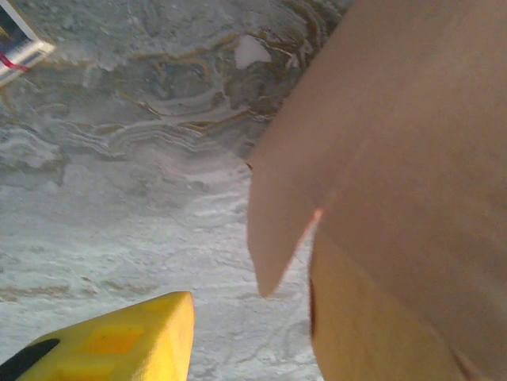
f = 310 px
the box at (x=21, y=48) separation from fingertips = 155 millimeters
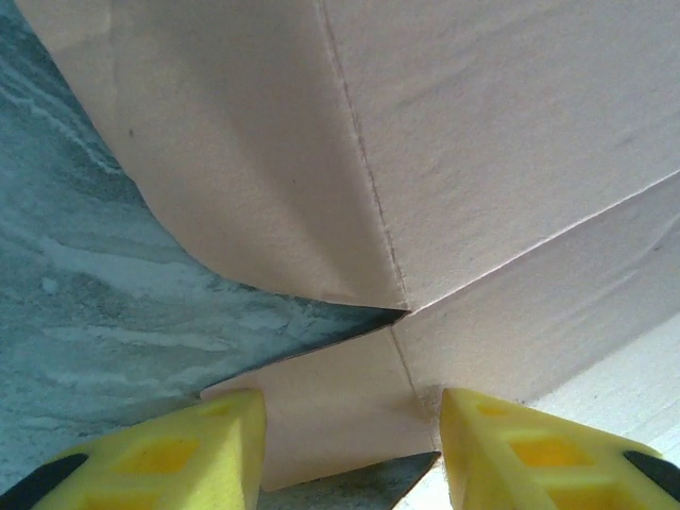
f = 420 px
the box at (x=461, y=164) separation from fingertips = 59 millimeters
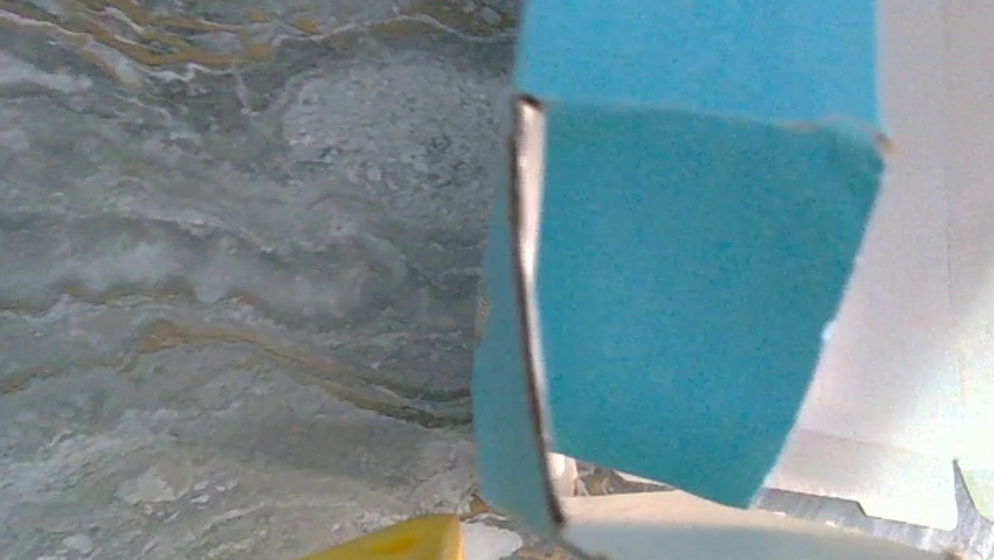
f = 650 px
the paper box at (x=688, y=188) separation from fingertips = 64 millimeters
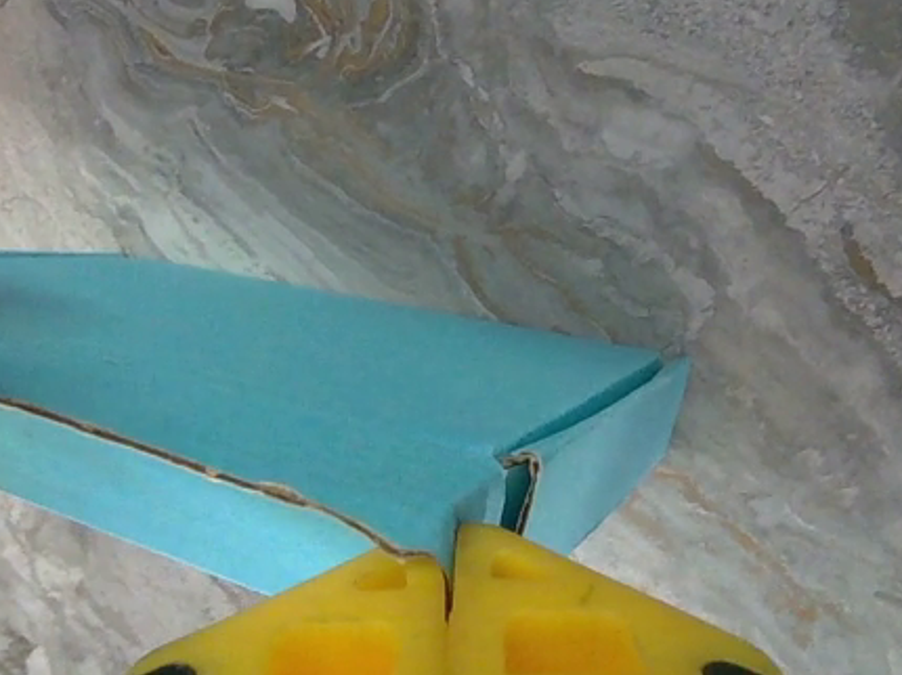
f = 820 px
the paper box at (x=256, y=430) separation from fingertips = 32 millimeters
